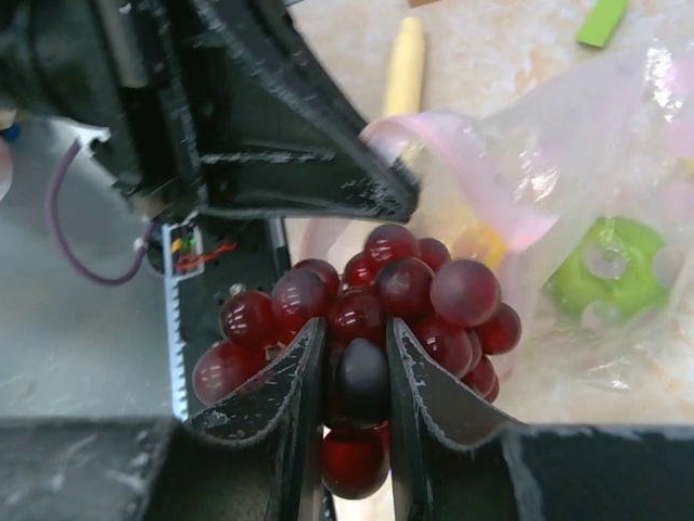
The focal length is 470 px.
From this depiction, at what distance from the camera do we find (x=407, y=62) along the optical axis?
17.11 inches

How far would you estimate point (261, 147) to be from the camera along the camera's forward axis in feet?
0.573

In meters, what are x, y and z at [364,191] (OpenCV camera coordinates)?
(0.007, -0.025, 0.173)

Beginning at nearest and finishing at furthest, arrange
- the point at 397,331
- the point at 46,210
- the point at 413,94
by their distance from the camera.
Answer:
the point at 397,331
the point at 413,94
the point at 46,210

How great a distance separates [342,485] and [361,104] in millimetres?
408

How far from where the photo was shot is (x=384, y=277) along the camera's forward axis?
14.4 centimetres

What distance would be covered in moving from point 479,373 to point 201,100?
130 millimetres

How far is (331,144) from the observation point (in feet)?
0.547

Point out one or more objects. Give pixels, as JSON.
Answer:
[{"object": "clear zip-top bag", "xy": [605, 163]}]

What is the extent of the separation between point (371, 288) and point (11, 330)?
524 millimetres

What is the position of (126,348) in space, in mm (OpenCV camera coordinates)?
(-212, 85, 461)

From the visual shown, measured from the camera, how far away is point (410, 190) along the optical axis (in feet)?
0.562

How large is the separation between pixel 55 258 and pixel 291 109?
18.79 inches

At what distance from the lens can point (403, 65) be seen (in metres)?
0.434

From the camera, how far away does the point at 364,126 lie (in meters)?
0.172

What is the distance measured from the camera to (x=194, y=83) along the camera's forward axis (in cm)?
16.0

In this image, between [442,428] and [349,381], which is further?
[349,381]

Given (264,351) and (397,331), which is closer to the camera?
(397,331)
